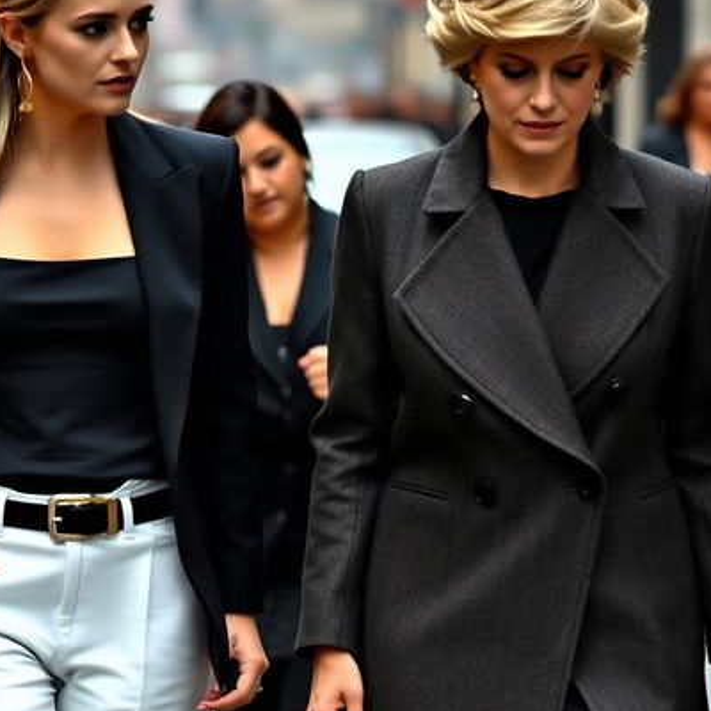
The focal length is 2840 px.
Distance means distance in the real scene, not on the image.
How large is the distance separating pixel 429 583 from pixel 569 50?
739 millimetres

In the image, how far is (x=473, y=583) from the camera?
381 centimetres

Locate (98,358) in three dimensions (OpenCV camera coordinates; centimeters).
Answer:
(-36, 0, 396)

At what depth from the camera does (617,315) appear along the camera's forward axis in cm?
378

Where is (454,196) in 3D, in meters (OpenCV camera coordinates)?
(0.13, -0.22, 3.88)

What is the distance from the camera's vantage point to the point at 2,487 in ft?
12.9

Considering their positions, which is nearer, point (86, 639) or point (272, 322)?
point (86, 639)

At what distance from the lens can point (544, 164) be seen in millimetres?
3895

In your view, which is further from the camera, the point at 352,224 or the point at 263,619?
the point at 263,619

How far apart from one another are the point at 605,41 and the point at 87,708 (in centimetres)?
116

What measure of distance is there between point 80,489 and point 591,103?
34.6 inches

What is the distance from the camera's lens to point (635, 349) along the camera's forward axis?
3.77 metres

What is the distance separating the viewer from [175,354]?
13.0 feet

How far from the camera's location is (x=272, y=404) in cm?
569

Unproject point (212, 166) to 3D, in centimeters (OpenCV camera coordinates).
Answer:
(-21, -28, 416)

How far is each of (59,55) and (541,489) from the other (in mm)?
899

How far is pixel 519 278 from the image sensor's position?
12.5 feet

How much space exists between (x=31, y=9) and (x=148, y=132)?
31cm

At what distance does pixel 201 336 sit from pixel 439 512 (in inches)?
19.8

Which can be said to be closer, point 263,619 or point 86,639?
point 86,639

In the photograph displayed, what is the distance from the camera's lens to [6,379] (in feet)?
12.9
